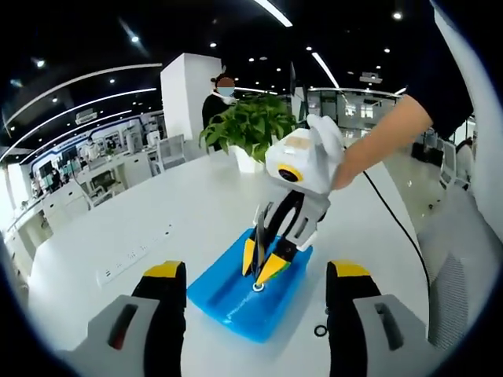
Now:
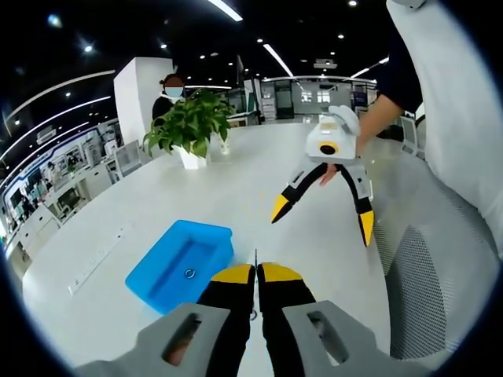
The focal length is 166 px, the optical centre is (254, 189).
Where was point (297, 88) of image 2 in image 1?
[342, 100]
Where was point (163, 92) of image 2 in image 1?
[215, 90]
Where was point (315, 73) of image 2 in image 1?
[360, 86]
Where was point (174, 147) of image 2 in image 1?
[233, 147]
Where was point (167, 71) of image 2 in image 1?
[215, 70]
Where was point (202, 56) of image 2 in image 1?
[251, 59]
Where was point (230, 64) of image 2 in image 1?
[278, 69]
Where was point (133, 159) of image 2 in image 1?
[175, 153]
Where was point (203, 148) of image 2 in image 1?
[263, 153]
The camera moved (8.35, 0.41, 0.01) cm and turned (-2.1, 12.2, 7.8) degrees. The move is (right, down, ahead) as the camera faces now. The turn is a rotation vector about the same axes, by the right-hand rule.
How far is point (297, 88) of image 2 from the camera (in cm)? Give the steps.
In image 1: (342, 100)
Lens distortion: too large to triangulate
Depth by eye ≈ 502.3 cm
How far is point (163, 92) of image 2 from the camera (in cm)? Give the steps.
In image 1: (215, 90)
Lens distortion: too large to triangulate
Depth by eye ≈ 119.5 cm
